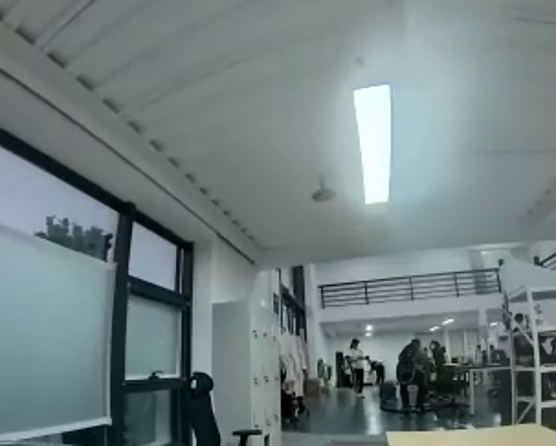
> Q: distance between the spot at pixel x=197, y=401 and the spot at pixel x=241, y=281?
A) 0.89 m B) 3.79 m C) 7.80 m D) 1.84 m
D
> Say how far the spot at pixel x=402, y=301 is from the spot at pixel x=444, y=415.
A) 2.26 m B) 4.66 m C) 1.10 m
A
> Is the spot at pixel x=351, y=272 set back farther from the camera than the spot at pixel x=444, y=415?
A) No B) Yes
B
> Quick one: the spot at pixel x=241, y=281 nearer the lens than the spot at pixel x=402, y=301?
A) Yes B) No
A
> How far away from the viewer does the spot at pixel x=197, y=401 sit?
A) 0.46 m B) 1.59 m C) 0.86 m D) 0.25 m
B
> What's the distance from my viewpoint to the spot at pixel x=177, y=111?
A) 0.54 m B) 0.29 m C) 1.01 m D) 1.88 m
D
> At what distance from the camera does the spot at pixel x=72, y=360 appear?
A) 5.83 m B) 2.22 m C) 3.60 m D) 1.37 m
D
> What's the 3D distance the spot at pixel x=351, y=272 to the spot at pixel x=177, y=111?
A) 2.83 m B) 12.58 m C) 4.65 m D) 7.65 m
C
